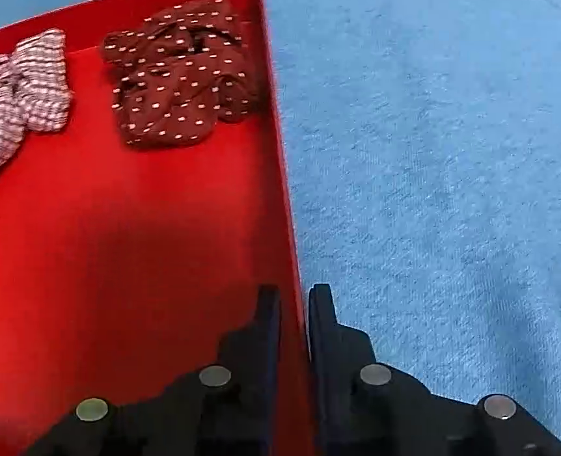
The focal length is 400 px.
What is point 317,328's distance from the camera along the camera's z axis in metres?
0.099

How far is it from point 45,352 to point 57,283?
0.100ft

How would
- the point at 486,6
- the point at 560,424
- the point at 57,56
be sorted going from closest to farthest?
the point at 560,424 < the point at 57,56 < the point at 486,6

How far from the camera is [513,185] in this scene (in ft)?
0.520

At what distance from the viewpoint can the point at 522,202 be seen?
0.155 meters

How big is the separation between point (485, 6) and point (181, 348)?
0.273 m

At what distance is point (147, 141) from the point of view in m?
0.166

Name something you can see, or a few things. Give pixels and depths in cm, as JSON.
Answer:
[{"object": "dark red dotted scrunchie", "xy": [185, 77], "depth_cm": 15.9}, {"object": "pink-and-white checked scrunchie", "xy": [6, 109], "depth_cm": 16.1}, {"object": "blue towel", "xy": [427, 83], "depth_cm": 18.7}]

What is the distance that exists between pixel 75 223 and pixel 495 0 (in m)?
0.297

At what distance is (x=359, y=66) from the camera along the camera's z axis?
0.196 metres

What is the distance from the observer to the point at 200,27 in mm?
168

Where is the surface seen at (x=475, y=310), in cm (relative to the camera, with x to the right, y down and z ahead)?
(7.3, 3.3, 13.7)

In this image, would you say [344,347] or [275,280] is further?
[275,280]

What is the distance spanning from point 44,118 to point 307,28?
15.4cm

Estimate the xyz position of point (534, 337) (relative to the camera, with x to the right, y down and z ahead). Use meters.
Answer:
(0.097, 0.045, 0.128)

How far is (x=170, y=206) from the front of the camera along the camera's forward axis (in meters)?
0.162

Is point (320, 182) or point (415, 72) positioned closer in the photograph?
point (320, 182)

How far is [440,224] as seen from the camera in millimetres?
154
